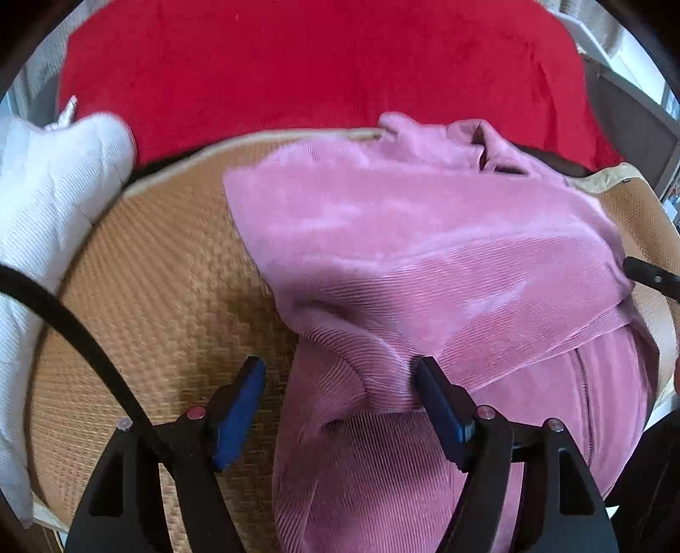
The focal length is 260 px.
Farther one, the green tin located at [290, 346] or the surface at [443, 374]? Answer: Can't see any green tin
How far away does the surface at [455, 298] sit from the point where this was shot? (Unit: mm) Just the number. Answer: 124
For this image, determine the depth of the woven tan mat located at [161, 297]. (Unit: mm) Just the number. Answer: 167
